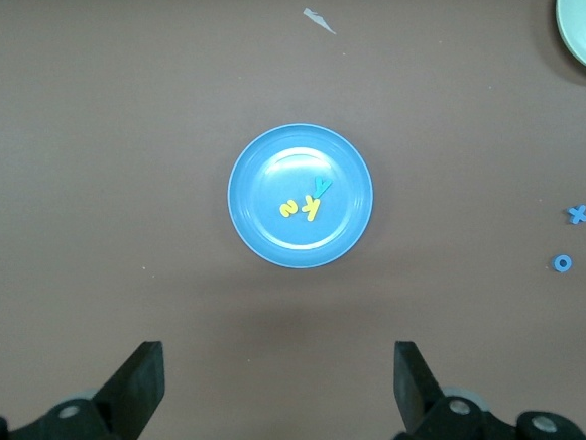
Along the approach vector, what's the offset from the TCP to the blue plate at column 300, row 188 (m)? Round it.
~0.39 m.

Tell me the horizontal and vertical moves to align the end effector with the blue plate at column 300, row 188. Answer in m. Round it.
0.00 m to the right; 0.05 m up.

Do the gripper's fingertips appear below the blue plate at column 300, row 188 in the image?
Yes.

